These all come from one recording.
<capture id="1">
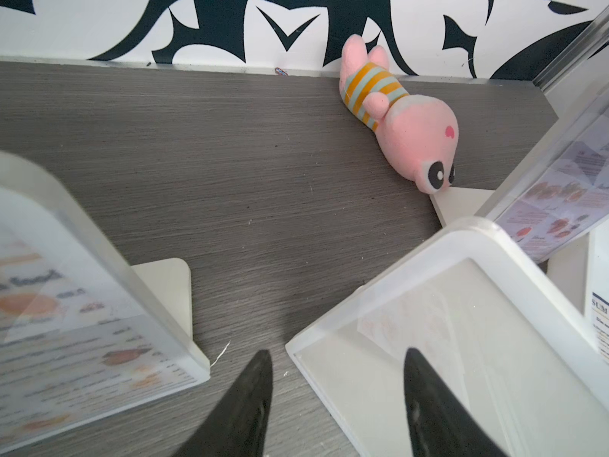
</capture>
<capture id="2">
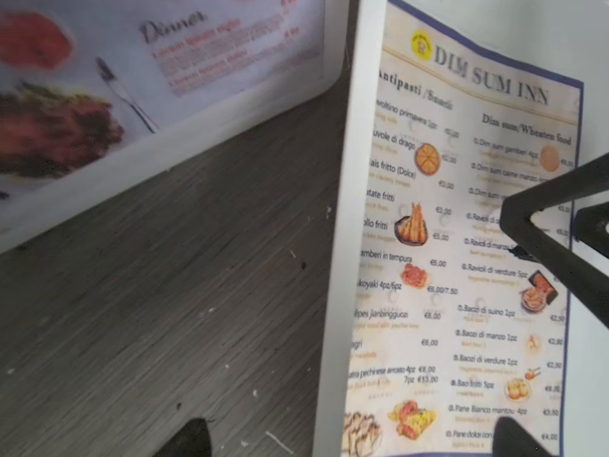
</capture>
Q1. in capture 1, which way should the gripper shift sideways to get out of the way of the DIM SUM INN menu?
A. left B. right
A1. B

